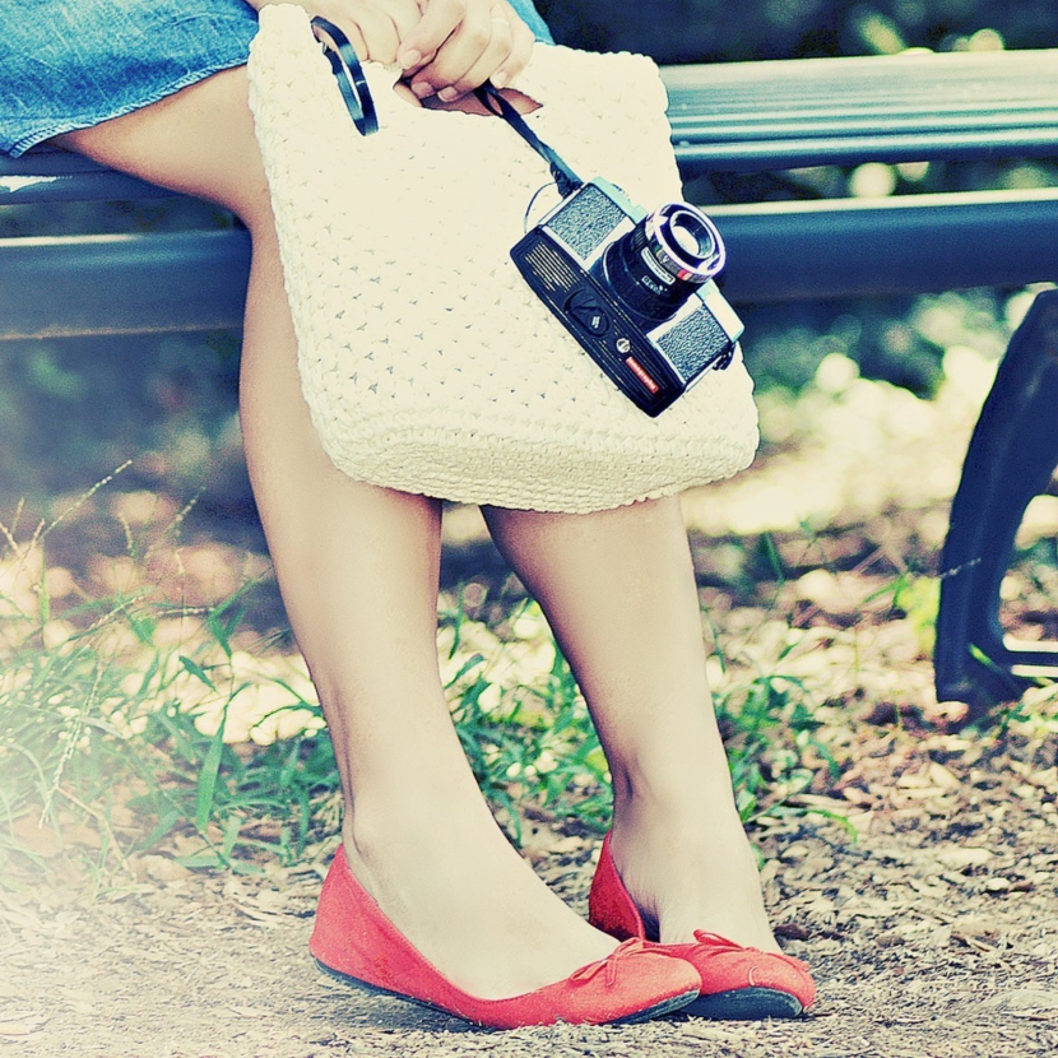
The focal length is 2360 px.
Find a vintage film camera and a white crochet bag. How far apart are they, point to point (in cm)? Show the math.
Vintage film camera: at (634, 288), depth ~ 138.9 cm
White crochet bag: at (458, 288), depth ~ 137.9 cm
Offset in the image plane ~ 10.4 cm
Depth offset = 138.9 - 137.9 = 1.0 cm
Straight-line distance = sqrt(offset in the image plane**2 + depth offset**2) = sqrt(10.4**2 + 1.0**2) = 10.4 cm
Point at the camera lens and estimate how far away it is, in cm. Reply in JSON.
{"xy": [664, 259], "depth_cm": 137.8}
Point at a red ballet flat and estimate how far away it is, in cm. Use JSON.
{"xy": [413, 978], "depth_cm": 147.7}
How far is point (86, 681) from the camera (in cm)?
192.5
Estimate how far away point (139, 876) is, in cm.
179.4
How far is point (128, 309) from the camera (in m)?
1.670
